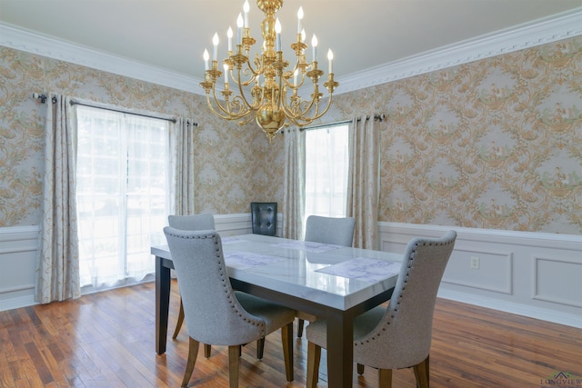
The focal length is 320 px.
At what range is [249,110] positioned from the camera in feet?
6.96

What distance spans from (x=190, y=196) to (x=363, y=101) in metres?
2.54

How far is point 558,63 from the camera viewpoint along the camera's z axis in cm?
281

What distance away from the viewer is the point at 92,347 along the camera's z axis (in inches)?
92.4

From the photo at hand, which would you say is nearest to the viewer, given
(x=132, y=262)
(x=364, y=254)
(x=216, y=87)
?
(x=364, y=254)

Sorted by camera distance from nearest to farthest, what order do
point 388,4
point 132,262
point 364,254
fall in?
point 364,254, point 388,4, point 132,262

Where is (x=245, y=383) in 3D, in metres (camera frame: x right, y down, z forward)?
(-0.28, 1.14, 1.92)

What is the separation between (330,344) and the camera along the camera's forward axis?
4.39 ft

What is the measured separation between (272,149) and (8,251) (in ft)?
11.1

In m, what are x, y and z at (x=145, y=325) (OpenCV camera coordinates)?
(-1.26, 1.13, 2.76)

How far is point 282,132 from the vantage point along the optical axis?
490 centimetres

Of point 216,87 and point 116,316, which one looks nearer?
point 116,316

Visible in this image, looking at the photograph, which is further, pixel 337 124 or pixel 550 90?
pixel 337 124

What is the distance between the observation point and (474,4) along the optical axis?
2.52 metres

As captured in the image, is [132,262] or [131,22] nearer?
[131,22]

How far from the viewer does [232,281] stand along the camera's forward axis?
179 cm

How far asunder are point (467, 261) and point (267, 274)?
8.40ft

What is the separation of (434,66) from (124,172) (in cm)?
367

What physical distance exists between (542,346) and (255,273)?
7.43ft

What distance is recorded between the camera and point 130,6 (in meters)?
2.57

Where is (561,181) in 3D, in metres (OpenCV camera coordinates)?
(2.36, -0.11, 2.79)

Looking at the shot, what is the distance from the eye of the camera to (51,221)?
3150 mm

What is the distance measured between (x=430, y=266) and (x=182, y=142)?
3.52m
